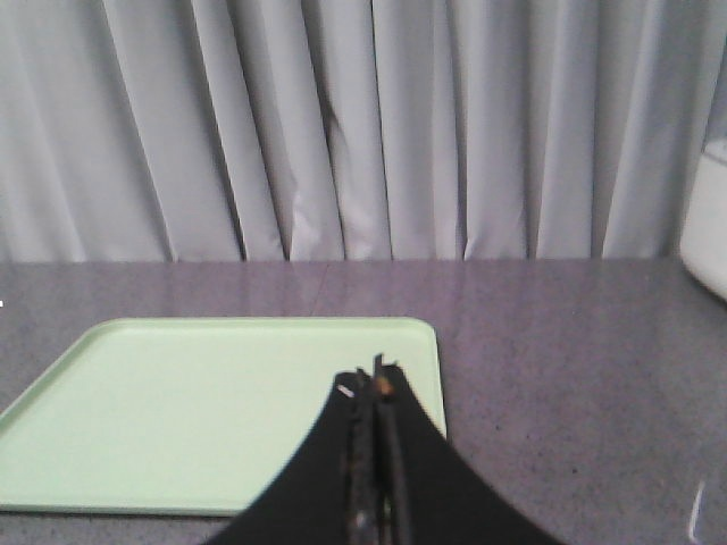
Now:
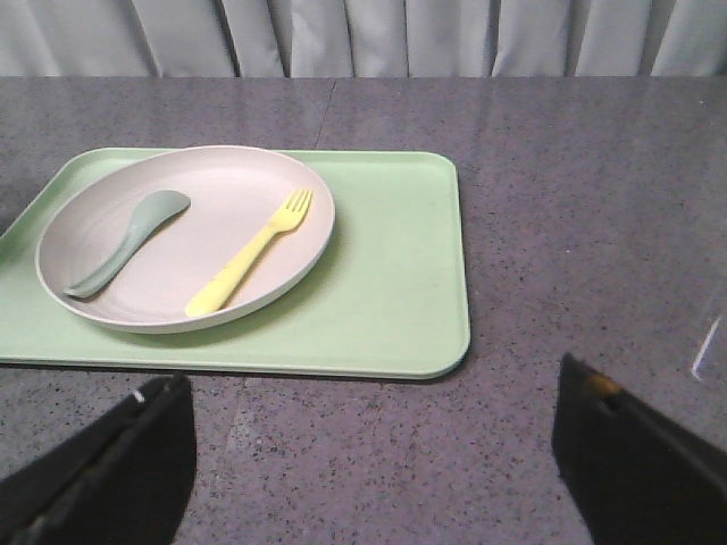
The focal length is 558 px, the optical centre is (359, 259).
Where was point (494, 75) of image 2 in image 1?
[466, 257]
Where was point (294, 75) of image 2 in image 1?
[293, 259]
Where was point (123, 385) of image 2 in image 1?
[124, 531]
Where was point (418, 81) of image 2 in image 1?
[401, 263]
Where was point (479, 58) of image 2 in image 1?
[453, 244]
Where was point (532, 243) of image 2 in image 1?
[505, 396]
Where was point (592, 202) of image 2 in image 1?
[557, 361]
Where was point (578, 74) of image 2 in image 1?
[539, 256]
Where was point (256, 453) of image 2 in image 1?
out of view
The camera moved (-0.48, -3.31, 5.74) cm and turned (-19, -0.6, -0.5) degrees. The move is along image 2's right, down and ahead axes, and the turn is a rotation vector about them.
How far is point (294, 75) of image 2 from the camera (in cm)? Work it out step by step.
Same point in image 1: (293, 259)
Lens distortion: small
Corrected for the turn = (293, 259) rotated by (19, 0.6, 0.5) degrees = (296, 66)
Parallax in y = 66 − 75 = -9 px, too small to triangulate
Depth ≈ 72.7 cm
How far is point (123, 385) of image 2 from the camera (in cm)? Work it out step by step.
Same point in image 1: (124, 531)
Lens distortion: small
Corrected for the turn = (124, 531) rotated by (19, 0.6, 0.5) degrees = (151, 325)
Parallax in y = 325 − 385 = -60 px
Pixels from centre = 325 − 259 = 66 px
Depth = (focal length × move down − pixels from centre × move ahead) ÷ parallax = (558 × (-3.31) − 66 × 5.74) ÷ (-60) = (-1846.98 − 378.84) ÷ (-60) = -2225.82 ÷ (-60) = 37.1 cm
